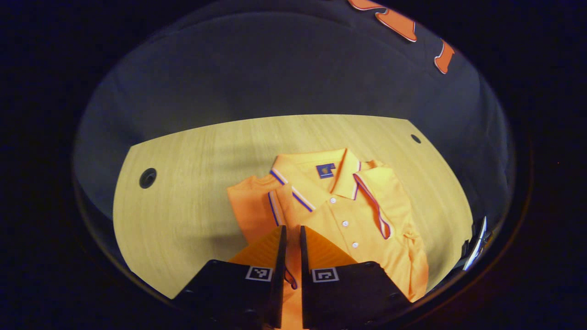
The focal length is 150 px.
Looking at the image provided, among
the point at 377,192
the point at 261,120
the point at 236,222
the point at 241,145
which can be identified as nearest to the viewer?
the point at 236,222

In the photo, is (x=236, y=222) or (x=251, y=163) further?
(x=251, y=163)

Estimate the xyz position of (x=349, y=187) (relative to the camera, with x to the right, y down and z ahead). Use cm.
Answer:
(10.0, 3.9, 24.4)

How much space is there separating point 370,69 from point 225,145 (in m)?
0.422

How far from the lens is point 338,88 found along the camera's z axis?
1.031ft

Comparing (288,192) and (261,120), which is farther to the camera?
(261,120)

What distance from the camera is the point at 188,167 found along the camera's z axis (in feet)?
0.781

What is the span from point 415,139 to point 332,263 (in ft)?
2.101

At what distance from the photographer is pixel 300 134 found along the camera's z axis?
334 mm

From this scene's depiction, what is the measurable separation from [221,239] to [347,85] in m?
0.460

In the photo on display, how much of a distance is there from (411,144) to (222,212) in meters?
0.614

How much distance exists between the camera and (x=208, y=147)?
27.6 centimetres

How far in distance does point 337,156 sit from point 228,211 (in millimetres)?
236

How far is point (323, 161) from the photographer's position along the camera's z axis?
282mm

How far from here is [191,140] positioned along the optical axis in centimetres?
28.2

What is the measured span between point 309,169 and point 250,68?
0.848 ft

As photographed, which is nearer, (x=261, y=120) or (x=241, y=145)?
(x=241, y=145)

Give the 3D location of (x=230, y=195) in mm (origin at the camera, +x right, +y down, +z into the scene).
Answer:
(-98, 48, 214)

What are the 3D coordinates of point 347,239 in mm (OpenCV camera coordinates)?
(85, 125, 191)

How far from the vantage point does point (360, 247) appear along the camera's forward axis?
184 millimetres

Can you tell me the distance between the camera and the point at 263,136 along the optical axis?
1.034ft

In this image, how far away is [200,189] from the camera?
217 millimetres

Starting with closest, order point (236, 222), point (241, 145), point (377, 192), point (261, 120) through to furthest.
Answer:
point (236, 222) < point (377, 192) < point (241, 145) < point (261, 120)
